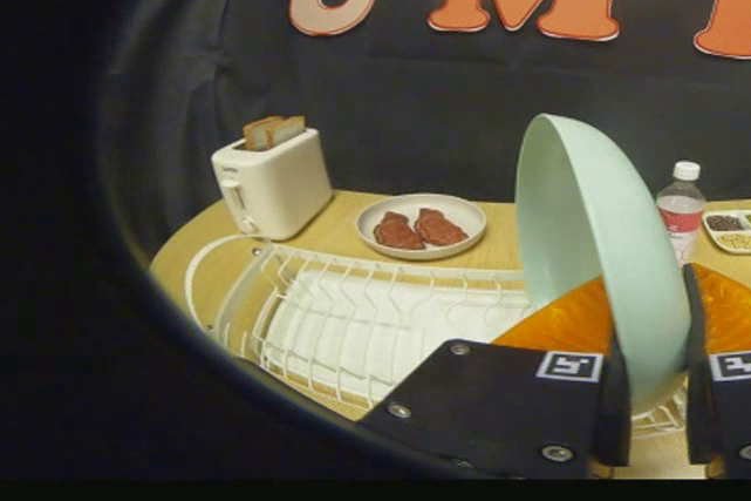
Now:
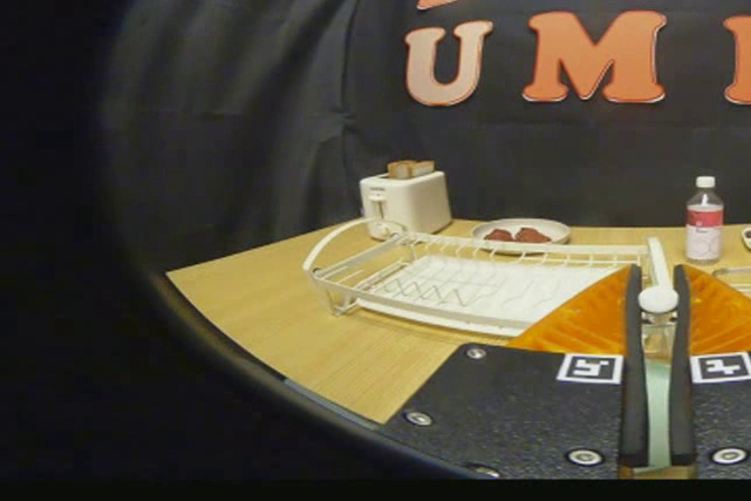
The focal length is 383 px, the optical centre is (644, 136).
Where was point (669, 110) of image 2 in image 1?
[621, 54]
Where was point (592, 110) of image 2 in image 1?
[518, 46]
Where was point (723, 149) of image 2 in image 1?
[679, 107]
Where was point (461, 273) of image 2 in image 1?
[346, 303]
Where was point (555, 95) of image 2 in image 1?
[472, 24]
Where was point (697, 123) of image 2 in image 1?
[653, 73]
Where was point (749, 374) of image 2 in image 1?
on the gripper
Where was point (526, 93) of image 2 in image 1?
[433, 19]
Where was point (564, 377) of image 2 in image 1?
on the gripper
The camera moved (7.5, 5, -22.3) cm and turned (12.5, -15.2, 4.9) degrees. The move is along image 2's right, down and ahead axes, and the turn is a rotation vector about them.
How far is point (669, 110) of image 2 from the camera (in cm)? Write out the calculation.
Match in image 1: (621, 54)
Lens distortion: too large to triangulate
Estimated depth ~ 92.2 cm
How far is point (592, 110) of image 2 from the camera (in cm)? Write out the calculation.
Match in image 1: (518, 46)
Lens distortion: too large to triangulate
Estimated depth ~ 92.7 cm
